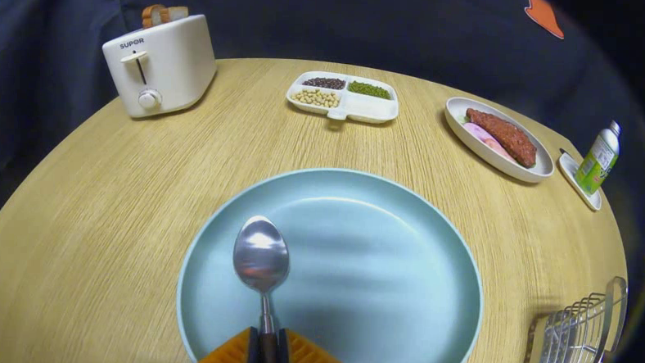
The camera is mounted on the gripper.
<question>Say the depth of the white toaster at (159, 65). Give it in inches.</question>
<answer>10.9 in</answer>
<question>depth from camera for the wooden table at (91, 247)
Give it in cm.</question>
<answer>16.7 cm</answer>
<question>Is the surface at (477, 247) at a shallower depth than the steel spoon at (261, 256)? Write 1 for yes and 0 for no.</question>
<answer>0</answer>
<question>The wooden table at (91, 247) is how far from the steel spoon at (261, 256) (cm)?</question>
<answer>16.5 cm</answer>
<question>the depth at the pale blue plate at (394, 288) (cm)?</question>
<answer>17.0 cm</answer>
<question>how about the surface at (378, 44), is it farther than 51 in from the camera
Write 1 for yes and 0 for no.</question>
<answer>0</answer>
